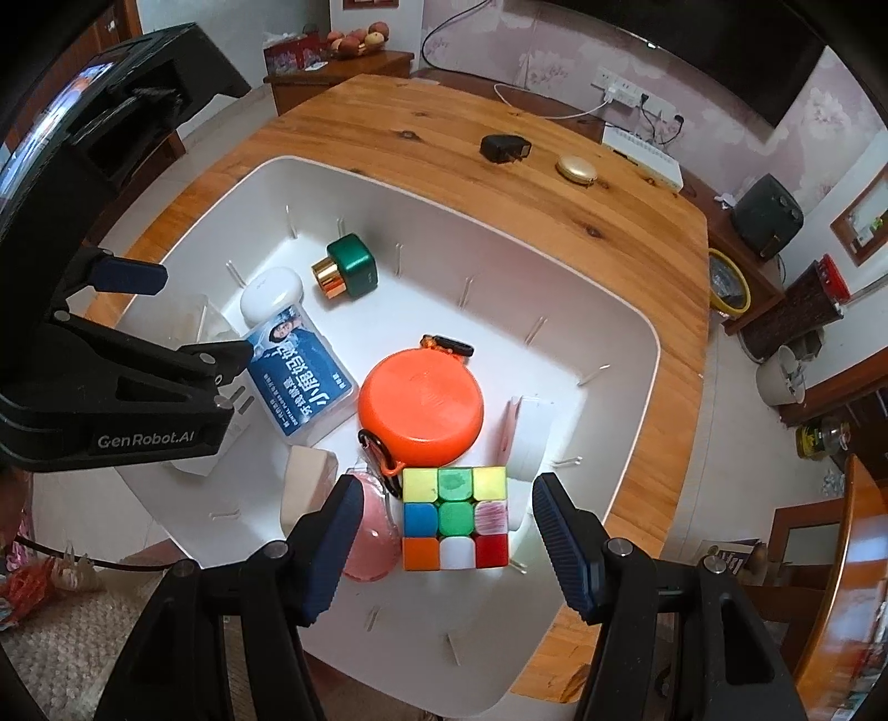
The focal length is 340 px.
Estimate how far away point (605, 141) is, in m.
0.813
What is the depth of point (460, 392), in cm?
19.8
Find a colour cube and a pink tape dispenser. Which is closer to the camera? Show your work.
Colour cube: at (455, 519), depth ≈ 16.3 cm
Pink tape dispenser: at (369, 541), depth ≈ 18.8 cm
Comparison: 16.3 < 18.8
Closer: colour cube
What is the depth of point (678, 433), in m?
0.251
